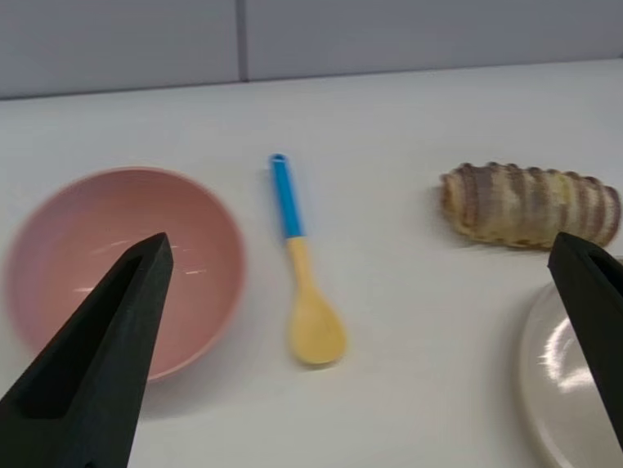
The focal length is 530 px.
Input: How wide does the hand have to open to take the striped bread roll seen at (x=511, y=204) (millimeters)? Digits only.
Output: 67
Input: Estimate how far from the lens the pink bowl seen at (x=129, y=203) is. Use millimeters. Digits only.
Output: 382
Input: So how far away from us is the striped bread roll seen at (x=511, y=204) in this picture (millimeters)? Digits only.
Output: 428
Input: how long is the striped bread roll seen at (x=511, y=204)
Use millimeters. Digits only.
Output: 150
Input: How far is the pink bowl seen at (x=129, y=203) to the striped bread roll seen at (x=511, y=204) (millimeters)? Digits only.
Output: 297
